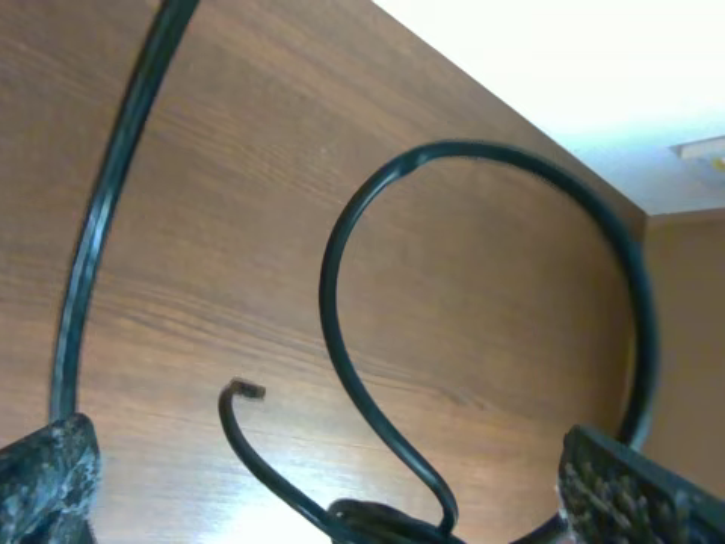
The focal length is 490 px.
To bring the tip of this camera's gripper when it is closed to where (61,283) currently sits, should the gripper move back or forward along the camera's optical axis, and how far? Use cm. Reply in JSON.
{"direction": "forward", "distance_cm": 28.0}

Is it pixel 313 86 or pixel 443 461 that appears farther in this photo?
pixel 443 461

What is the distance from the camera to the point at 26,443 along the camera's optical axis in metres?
0.075

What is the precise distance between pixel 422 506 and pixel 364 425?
14.6 cm

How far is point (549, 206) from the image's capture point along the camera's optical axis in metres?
0.771

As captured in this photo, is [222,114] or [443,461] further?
[443,461]

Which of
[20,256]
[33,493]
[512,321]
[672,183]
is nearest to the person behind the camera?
[33,493]

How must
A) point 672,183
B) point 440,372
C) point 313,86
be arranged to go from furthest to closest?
1. point 672,183
2. point 440,372
3. point 313,86

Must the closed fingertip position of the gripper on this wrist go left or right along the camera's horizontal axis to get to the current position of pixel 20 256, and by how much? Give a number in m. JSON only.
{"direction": "left", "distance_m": 0.256}

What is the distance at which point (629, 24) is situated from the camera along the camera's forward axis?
0.528m

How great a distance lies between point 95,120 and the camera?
1.284 ft

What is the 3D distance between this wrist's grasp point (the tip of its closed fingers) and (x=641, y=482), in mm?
51

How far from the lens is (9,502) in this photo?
2.61 inches

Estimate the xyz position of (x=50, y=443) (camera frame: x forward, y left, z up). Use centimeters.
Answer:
(7.7, 5.1, -2.8)

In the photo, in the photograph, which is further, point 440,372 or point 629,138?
point 629,138

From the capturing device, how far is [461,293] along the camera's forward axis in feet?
2.132

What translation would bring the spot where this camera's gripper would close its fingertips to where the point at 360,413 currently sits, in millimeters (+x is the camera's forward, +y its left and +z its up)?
(454, -2, -124)

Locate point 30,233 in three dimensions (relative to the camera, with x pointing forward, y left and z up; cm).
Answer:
(36.3, 25.6, 3.0)

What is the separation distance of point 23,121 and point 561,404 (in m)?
0.783

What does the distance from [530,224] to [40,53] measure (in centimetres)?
63.3

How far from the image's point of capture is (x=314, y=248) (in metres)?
0.516

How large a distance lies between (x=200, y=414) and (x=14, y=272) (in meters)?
0.193

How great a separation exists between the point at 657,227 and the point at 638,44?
504 millimetres

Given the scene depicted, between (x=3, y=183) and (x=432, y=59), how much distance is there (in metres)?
0.491

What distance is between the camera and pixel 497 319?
2.276 ft

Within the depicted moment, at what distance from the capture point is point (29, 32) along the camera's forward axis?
36.4cm

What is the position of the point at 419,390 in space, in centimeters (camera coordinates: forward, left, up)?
(60.3, -6.8, -14.5)
